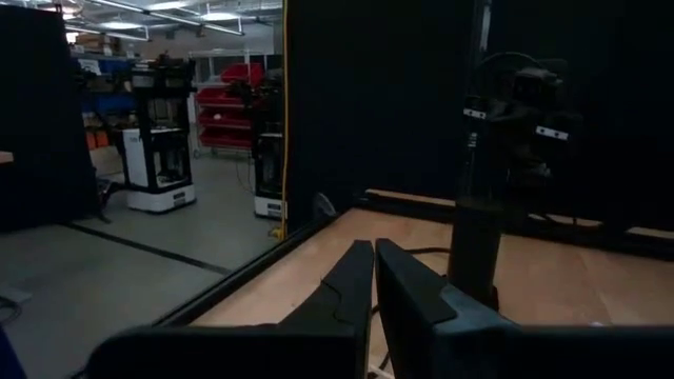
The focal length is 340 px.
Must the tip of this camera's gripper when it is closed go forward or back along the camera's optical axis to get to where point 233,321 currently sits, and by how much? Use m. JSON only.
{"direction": "forward", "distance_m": 0.331}

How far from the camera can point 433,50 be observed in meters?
1.204

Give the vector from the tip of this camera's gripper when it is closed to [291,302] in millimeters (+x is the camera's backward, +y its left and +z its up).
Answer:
(-372, 78, -136)

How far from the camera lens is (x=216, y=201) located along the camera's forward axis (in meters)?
3.659

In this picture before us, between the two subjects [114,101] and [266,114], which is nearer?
[266,114]

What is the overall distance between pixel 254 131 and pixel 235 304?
2682 mm

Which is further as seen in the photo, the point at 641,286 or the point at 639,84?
the point at 639,84

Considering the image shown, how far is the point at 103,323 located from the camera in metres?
1.771

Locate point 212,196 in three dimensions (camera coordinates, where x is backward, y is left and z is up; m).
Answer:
(-3.811, 1.425, -0.037)

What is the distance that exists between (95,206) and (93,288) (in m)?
1.335

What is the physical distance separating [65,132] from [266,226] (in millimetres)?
1796

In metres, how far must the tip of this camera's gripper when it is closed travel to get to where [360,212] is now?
0.729

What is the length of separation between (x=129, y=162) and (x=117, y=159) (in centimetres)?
52.9

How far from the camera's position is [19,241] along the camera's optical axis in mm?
2627

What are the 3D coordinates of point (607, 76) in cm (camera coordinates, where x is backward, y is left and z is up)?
(-92.8, -73.6, 32.1)

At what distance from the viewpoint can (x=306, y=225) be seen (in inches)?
28.30

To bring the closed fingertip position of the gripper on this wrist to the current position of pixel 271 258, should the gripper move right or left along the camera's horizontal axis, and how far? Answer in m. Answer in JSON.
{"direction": "left", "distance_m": 0.128}

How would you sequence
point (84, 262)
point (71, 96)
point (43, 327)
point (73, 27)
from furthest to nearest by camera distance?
point (73, 27), point (71, 96), point (84, 262), point (43, 327)

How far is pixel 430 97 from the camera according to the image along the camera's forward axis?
1.234 m

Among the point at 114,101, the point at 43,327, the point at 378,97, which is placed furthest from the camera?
the point at 114,101

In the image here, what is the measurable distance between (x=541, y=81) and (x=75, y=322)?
2269 mm

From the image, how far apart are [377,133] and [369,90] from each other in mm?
174

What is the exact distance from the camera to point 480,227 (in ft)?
1.368

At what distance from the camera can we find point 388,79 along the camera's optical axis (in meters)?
1.313

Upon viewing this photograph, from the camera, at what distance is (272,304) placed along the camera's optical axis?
476 millimetres

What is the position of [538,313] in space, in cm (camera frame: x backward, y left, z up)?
(-45.9, -27.0, -16.3)

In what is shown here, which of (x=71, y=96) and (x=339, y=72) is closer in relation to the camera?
(x=339, y=72)
